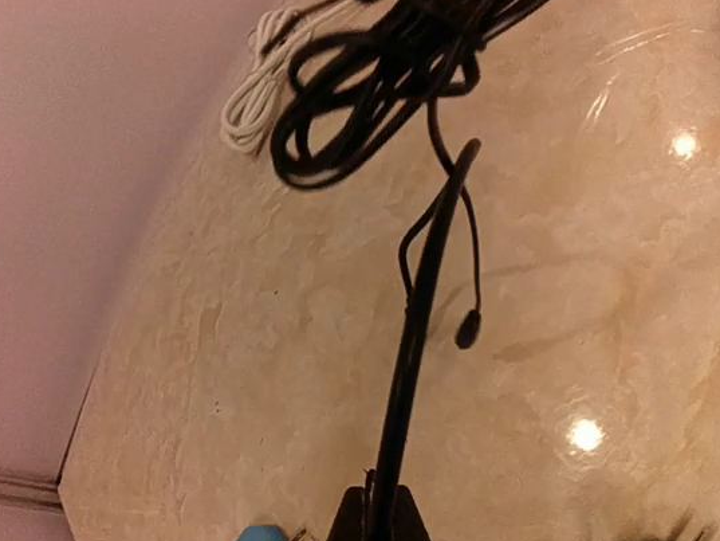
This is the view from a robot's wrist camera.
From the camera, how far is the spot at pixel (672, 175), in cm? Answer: 18.3
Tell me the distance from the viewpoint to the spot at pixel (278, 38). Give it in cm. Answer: 40.2
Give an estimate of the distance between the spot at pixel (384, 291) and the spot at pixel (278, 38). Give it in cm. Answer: 28.1
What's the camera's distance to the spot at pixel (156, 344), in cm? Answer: 40.9
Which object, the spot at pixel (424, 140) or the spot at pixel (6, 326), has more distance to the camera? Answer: spot at pixel (6, 326)
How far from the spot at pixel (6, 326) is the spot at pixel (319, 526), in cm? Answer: 44.0
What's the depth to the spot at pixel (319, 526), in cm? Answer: 23.6
